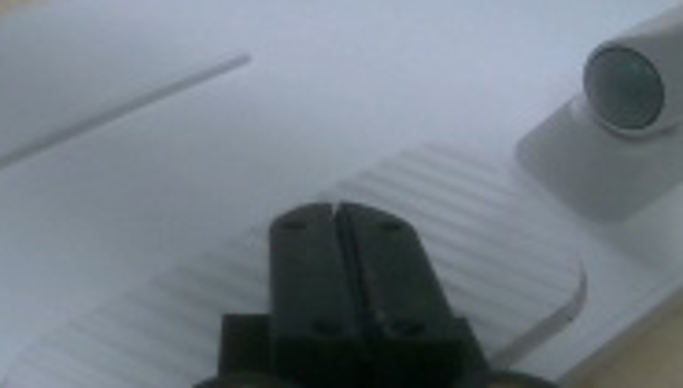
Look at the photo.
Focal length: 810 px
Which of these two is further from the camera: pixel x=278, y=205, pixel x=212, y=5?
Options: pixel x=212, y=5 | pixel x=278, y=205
pixel x=212, y=5
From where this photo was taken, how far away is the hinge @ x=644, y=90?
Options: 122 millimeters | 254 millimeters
122 millimeters
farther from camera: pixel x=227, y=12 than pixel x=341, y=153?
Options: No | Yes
Yes
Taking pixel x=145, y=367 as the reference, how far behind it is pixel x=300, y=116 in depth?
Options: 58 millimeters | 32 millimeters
58 millimeters
